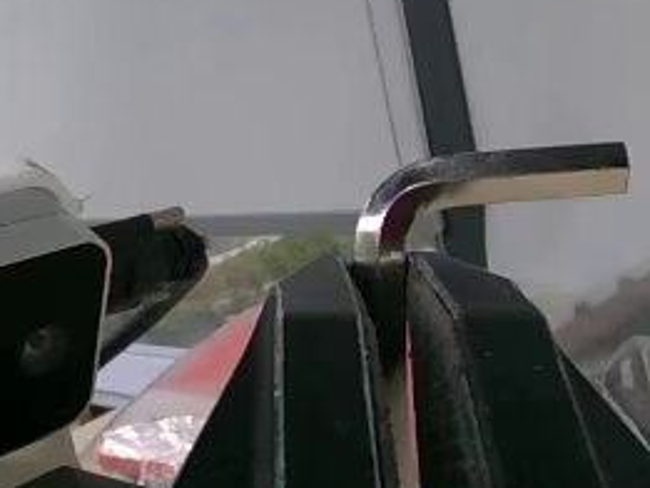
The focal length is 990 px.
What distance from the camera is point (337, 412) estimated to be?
0.228 feet

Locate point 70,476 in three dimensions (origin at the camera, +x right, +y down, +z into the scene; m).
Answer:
(-0.047, 0.043, 0.177)

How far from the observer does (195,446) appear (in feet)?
0.230

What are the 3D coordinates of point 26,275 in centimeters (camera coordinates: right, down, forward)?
(-4.7, 0.5, 15.2)

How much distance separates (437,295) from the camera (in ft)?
0.282

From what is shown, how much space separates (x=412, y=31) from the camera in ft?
2.942

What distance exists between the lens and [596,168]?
0.345 ft

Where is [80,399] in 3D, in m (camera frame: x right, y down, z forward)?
(-0.045, 0.029, 0.178)

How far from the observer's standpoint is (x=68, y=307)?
16.3 centimetres

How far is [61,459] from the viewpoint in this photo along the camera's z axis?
18.3cm

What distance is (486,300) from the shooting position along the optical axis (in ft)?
0.275

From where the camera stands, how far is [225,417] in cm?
7.2
